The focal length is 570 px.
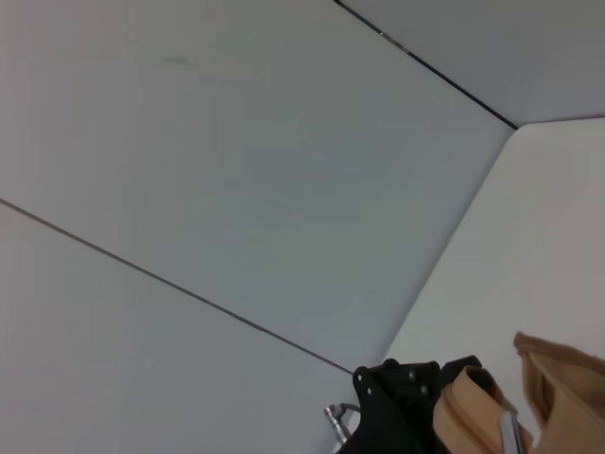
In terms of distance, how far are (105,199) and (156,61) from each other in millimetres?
170

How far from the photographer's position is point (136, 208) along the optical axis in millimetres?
679

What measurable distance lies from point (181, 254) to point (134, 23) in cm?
27.1

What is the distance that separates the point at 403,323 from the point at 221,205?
0.968 ft

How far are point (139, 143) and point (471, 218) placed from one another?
16.81 inches

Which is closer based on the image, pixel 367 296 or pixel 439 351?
pixel 439 351

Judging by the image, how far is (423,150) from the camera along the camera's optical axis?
758 mm

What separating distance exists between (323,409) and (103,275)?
336 millimetres

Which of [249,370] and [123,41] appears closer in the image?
[123,41]

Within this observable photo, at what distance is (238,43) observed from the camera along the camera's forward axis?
68.2 cm

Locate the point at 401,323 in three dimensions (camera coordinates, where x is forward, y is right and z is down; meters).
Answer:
(0.782, 0.126, 0.129)

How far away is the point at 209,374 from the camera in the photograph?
0.728 metres

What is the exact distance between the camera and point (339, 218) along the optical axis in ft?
2.435

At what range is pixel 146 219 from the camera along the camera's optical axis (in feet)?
2.244

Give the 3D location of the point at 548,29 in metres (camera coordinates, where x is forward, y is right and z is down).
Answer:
(0.532, 0.221, -0.183)

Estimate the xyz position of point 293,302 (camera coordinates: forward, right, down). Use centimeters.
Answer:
(74.3, -2.0, 9.6)

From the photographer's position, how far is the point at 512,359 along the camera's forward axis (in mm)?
558

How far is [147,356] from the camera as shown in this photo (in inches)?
27.80

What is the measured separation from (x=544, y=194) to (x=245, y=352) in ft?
1.339

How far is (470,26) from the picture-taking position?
1.977 ft

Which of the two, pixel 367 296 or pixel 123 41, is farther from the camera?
pixel 367 296
